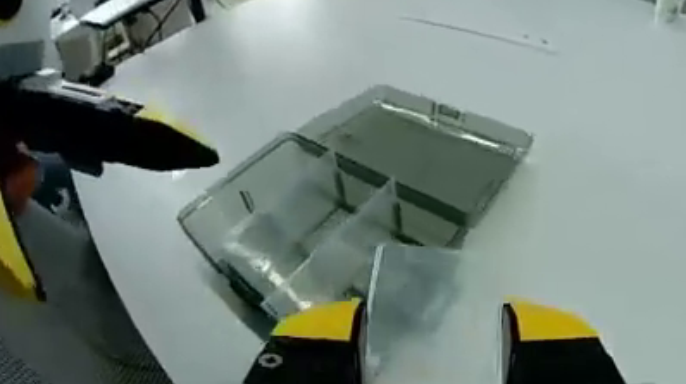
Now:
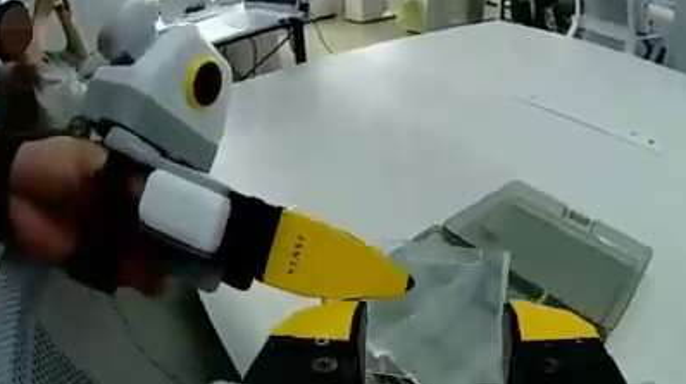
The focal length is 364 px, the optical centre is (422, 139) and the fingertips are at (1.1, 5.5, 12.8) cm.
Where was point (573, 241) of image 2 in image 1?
[440, 136]
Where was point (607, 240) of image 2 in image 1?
[479, 130]
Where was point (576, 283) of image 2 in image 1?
[443, 176]
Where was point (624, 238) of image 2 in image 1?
[499, 126]
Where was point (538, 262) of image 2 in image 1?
[401, 159]
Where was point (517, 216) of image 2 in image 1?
[382, 118]
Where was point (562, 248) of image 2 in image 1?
[429, 144]
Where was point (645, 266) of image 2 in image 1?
[524, 153]
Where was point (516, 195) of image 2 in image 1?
[380, 97]
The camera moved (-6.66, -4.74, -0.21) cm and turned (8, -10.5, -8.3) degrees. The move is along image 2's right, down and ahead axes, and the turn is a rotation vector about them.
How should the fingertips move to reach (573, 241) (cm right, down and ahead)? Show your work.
In image 1: (440, 136)
Lens distortion: too large to triangulate
Depth by eye ~ 30.2 cm
Right of the camera ~ 13.8 cm
Down from the camera ~ 9.4 cm
From the fingertips = (right, down, depth) - fingertips = (13.8, 9.4, 30.2) - (1.1, 5.5, 12.8) = (12.7, 3.9, 17.4) cm
If I closed now, would that point be between the fingertips? no
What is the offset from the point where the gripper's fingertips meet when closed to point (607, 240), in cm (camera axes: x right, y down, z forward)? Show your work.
In image 1: (479, 130)
Lens distortion: too large to triangulate
Depth by eye ~ 29.7 cm
Right of the camera ~ 17.2 cm
Down from the camera ~ 9.4 cm
From the fingertips = (right, down, depth) - fingertips = (17.2, 9.4, 29.7) - (1.1, 5.5, 12.8) = (16.1, 3.9, 16.9) cm
If I closed now, would that point be between the fingertips? no
